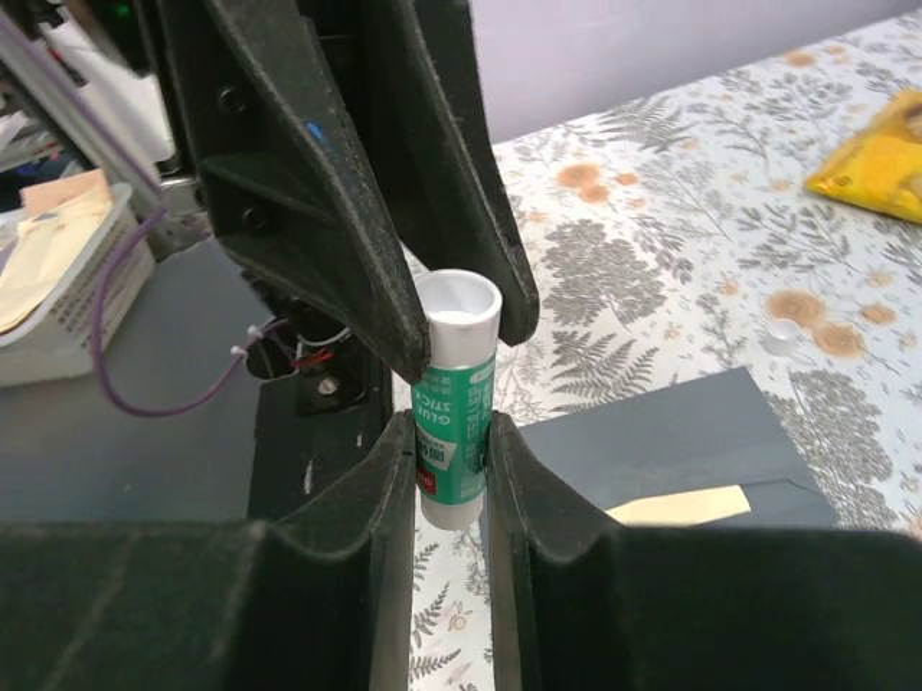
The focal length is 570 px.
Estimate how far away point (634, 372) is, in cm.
44.7
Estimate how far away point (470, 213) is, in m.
0.119
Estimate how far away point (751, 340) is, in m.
0.436
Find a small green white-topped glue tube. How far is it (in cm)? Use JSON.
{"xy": [463, 303], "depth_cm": 11.4}
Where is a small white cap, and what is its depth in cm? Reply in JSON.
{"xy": [782, 331], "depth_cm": 41.4}
